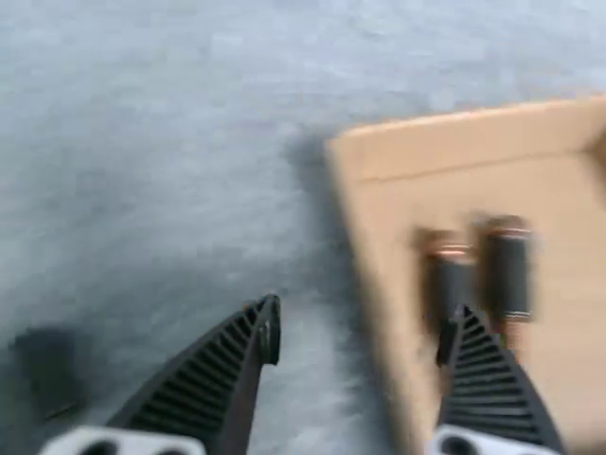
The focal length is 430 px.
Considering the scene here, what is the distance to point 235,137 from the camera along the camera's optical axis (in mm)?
223

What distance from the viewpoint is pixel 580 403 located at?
0.18m

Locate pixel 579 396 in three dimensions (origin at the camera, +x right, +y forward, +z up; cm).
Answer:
(11.1, 17.9, -7.0)

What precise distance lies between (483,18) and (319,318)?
0.22 metres

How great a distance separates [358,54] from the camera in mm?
251

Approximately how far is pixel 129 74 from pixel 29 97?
5.2 cm

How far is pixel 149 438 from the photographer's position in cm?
7.4

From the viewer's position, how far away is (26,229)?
196mm

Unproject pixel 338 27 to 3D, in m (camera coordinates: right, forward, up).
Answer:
(0.015, 0.259, 0.121)

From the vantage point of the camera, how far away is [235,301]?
0.19m

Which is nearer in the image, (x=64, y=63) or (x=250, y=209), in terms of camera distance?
(x=250, y=209)

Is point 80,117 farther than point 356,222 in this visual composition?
Yes

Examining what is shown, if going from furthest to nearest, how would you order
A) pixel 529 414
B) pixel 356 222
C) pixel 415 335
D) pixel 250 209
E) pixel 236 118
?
pixel 236 118, pixel 250 209, pixel 415 335, pixel 356 222, pixel 529 414

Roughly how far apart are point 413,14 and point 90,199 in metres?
0.21

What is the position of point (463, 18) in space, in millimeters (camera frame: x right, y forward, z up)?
(93, 268, 131)

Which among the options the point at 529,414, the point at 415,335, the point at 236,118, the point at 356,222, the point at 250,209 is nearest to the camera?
the point at 529,414

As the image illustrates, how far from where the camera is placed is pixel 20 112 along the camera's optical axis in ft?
0.73

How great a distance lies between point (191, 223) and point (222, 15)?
13.7 centimetres

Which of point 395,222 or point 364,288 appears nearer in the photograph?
point 364,288

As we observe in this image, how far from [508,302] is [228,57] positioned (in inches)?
7.66

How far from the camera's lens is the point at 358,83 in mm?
242

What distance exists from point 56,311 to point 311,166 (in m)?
0.13

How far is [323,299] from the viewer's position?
0.19 meters
